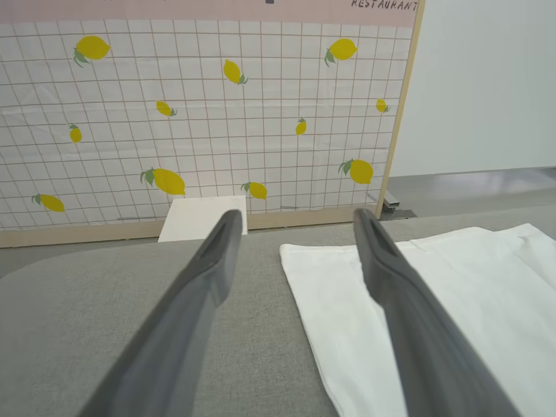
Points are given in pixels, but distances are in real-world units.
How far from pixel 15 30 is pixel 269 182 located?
68.2 cm

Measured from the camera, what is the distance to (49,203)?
0.819m

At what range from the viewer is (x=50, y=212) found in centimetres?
83.7

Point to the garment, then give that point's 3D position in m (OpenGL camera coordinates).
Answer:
[467, 307], at (0.187, -0.097, -0.270)

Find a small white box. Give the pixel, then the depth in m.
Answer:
[203,218], 0.791 m

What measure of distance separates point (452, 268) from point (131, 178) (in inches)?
31.64

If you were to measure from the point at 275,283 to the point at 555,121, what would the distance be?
143.6 centimetres

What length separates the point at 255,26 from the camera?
0.637 metres

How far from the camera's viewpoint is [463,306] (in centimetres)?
27.3

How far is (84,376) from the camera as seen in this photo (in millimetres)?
231

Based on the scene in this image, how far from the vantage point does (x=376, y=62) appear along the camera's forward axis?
714 millimetres

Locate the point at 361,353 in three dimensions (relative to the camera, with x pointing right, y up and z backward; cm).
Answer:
(7.0, -12.1, -23.6)

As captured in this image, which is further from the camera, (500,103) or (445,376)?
(500,103)

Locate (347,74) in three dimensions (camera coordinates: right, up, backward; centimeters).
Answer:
(18.4, 35.4, -72.2)

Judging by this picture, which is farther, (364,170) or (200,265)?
(364,170)

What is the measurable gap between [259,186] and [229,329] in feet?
2.097

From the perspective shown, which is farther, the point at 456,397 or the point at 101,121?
the point at 101,121

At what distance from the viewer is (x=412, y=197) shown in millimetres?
1134

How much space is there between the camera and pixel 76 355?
246 millimetres
